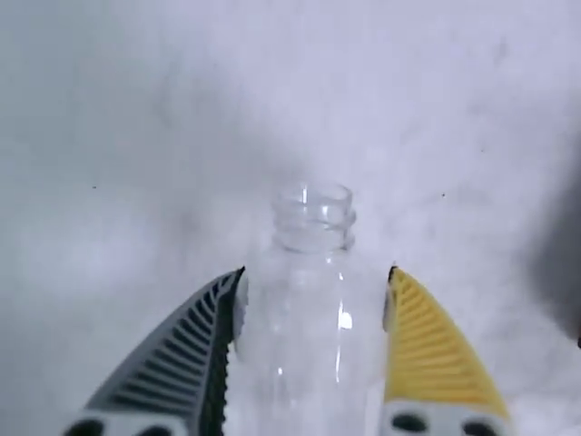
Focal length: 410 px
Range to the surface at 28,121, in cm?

About 15.4 centimeters

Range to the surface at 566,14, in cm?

About 15.4 centimeters

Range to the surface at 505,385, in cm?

About 16.5 centimeters

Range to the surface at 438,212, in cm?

About 15.9 centimeters

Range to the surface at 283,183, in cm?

About 15.8 centimeters

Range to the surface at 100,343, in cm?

About 16.2 centimeters

